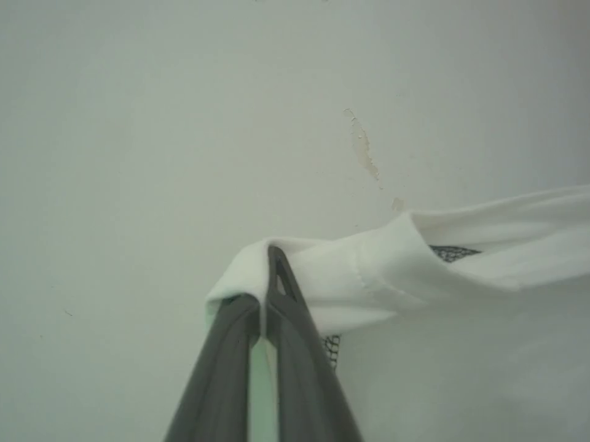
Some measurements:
Q: If you stretched a string from the point at [57, 285] straight to the point at [41, 395], how long would it be?
a: 0.115 m b: 0.052 m c: 0.252 m
A: a
Q: How far away from the viewer does the point at [41, 395] sit?
a: 0.080 m b: 0.287 m c: 0.042 m d: 0.151 m
A: b
Q: How far apart are the point at [50, 328] and the point at [62, 423] in real space, point to point?
a: 0.146 m b: 0.101 m
A: b
